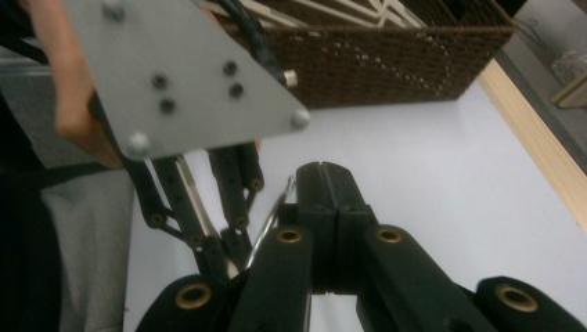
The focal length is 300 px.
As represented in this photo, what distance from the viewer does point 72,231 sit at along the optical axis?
0.324m

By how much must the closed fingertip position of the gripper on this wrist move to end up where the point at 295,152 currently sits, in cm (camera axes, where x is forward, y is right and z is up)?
(24.7, -0.6, 2.2)

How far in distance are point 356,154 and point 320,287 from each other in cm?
30.0

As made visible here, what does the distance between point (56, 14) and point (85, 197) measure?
0.857 feet

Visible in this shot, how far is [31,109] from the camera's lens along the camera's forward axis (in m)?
1.115

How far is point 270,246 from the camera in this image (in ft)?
0.230

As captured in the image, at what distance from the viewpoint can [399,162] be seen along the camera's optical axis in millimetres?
373

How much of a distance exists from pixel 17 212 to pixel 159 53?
34.6cm

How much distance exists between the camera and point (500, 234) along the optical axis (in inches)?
13.30

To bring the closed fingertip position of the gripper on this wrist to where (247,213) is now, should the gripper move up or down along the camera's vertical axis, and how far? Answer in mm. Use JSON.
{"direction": "down", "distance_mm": 20}

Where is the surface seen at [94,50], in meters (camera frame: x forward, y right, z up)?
(0.084, -0.055, 0.032)

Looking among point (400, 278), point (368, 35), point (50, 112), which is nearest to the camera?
point (400, 278)

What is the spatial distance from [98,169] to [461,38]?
0.490m

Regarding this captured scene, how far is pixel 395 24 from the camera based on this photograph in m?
0.437

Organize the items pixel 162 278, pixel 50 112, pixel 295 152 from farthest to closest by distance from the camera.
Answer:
pixel 50 112 > pixel 295 152 > pixel 162 278

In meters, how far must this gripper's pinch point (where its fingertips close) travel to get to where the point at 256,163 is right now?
0.059

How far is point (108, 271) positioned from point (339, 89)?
0.327 metres

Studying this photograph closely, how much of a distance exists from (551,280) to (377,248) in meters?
0.370

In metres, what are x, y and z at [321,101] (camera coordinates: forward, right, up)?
(0.389, 0.037, 0.083)

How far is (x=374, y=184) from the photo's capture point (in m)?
0.351

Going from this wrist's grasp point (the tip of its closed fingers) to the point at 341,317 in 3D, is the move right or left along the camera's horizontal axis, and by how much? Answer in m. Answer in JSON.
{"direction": "right", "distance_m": 0.035}

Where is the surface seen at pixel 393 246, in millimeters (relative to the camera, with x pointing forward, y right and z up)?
(69, 23, -19)

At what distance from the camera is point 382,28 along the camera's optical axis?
315 millimetres

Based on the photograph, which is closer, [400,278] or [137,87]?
[400,278]

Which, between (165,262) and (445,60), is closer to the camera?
(165,262)

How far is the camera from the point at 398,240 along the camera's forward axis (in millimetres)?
72

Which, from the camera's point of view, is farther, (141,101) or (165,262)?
(165,262)
